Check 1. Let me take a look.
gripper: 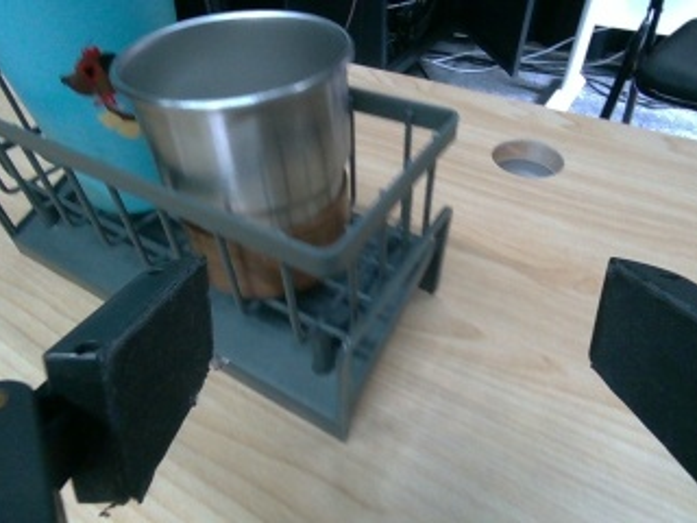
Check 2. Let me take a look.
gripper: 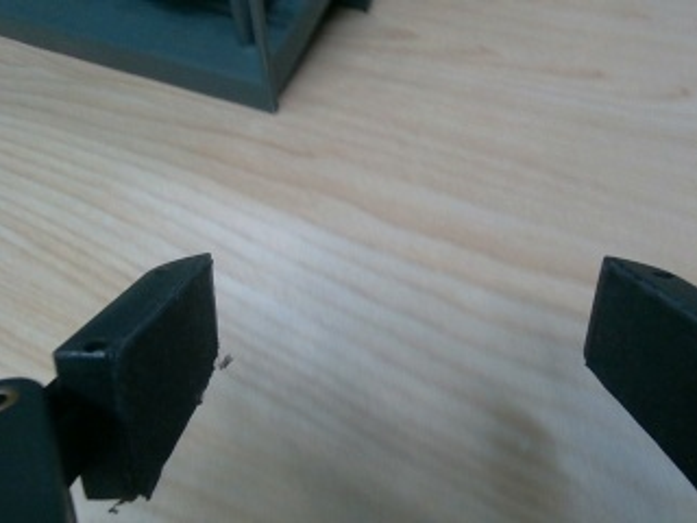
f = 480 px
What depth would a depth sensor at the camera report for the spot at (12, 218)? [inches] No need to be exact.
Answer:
6
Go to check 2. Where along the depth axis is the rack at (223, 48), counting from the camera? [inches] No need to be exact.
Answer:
8
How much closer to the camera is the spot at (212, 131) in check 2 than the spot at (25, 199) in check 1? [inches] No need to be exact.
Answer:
5
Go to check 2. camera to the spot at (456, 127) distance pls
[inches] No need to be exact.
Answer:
7
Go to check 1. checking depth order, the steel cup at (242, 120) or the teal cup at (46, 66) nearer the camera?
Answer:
steel cup
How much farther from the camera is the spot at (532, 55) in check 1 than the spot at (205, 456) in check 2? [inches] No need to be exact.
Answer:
66
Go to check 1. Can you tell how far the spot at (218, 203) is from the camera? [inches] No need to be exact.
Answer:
6
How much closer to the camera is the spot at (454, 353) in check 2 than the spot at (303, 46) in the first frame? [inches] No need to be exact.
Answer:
2
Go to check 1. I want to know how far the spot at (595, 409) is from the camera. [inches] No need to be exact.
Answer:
8
